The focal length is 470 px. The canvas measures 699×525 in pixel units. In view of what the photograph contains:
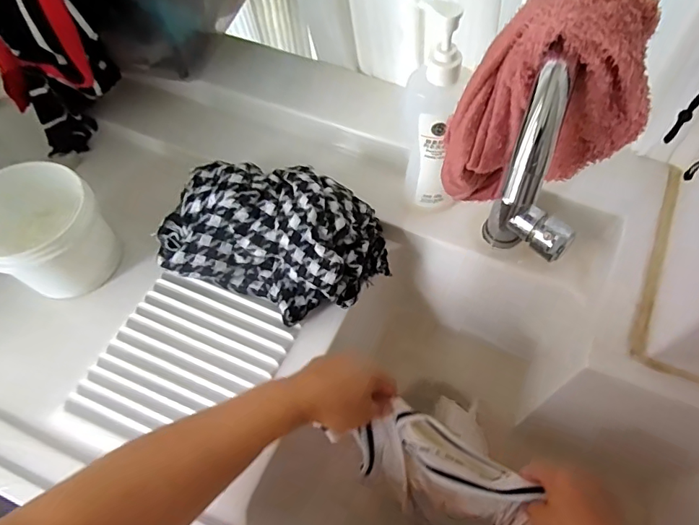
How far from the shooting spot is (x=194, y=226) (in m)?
0.54

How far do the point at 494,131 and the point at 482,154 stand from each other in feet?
0.05

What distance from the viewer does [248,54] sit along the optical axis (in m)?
0.74

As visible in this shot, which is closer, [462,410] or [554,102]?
[554,102]

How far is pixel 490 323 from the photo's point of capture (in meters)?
0.61

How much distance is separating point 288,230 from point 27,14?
0.31 meters

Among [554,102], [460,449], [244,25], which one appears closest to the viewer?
[554,102]

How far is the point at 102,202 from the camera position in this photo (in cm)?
61.7

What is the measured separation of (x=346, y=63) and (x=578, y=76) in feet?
1.42

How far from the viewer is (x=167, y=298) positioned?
0.58 meters

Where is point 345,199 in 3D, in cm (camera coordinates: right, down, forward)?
(-0.2, -6.6, 53.2)

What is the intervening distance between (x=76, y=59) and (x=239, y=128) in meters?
0.21

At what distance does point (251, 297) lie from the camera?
55.9 cm

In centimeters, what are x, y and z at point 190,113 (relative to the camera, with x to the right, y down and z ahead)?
(-21.3, -19.8, 69.7)

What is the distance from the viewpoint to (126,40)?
2.047ft

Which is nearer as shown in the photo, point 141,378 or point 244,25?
point 141,378

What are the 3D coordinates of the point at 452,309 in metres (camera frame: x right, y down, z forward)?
(0.141, 0.066, 0.624)

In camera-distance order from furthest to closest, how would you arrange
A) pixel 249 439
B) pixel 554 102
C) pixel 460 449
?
pixel 460 449, pixel 249 439, pixel 554 102

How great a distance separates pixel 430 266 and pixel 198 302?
29.3cm

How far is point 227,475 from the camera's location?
1.168 ft

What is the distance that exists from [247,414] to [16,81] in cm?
52.1

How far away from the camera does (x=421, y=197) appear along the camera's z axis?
1.830ft
